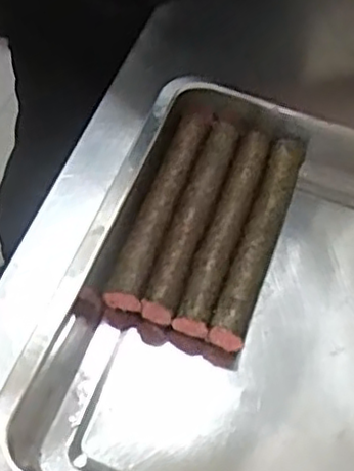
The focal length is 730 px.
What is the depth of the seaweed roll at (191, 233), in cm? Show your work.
Edges: (227, 122), (152, 323)
Physical size ≈ 16.7 cm
Size in pixels = √((227 - 152)² + (323 - 122)²) = 215 px
Depth = focal length · physical size / size in pixels = 730 · 16.7 / 215 = 56.7 cm
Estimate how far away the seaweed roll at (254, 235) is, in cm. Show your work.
Edges: (290, 137), (220, 351)
Physical size ≈ 17.2 cm
Size in pixels = √((290 - 220)² + (351 - 137)²) = 225 px
Depth = focal length · physical size / size in pixels = 730 · 17.2 / 225 = 55.8 cm
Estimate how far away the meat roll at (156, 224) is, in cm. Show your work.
Edges: (194, 112), (118, 310)
Physical size ≈ 16.6 cm
Size in pixels = √((194 - 118)² + (310 - 112)²) = 212 px
Depth = focal length · physical size / size in pixels = 730 · 16.6 / 212 = 57.2 cm
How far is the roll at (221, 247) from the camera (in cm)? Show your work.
Edges: (257, 131), (186, 336)
Physical size ≈ 16.7 cm
Size in pixels = √((257 - 186)² + (336 - 131)²) = 217 px
Depth = focal length · physical size / size in pixels = 730 · 16.7 / 217 = 56.2 cm
